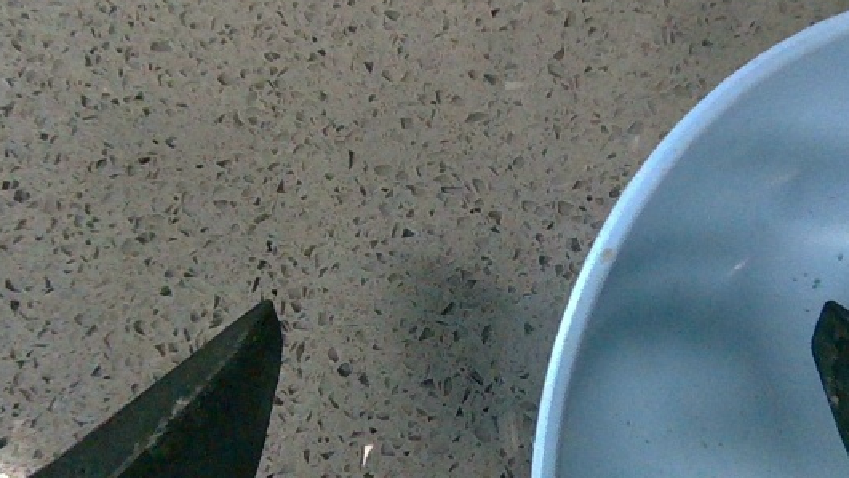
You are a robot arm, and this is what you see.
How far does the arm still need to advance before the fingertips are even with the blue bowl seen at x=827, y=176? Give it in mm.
29 millimetres from the fingertips.

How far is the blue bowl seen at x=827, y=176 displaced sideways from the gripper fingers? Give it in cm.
Best guess: 5.7 centimetres to the right.

